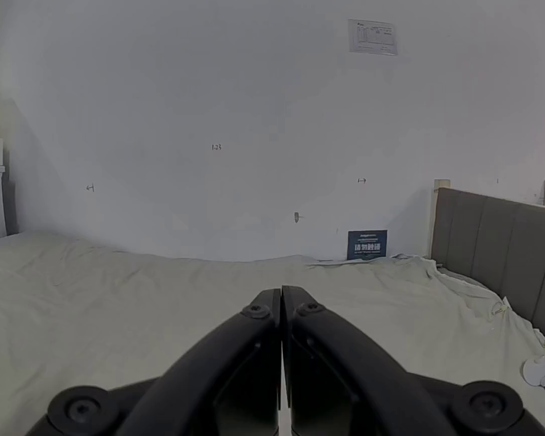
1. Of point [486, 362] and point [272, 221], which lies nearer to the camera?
For point [486, 362] versus point [272, 221], closer to the camera is point [486, 362].
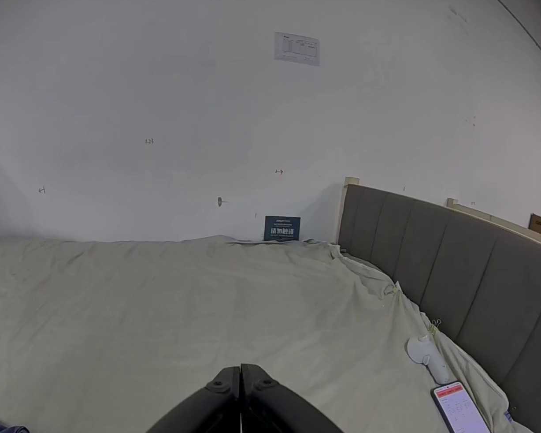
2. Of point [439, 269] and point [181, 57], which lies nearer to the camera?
For point [439, 269] versus point [181, 57], closer to the camera is point [439, 269].
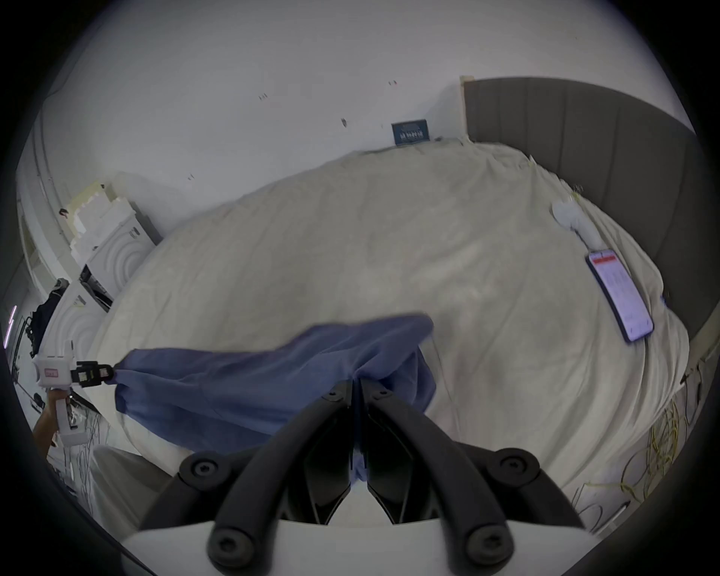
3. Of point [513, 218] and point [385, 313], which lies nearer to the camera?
For point [513, 218] versus point [385, 313], closer to the camera is point [385, 313].
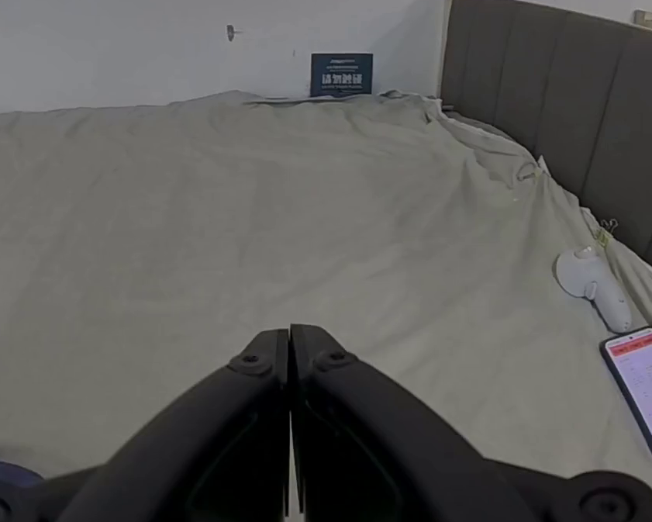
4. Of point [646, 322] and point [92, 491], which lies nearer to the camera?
For point [646, 322] versus point [92, 491], closer to the camera is point [92, 491].
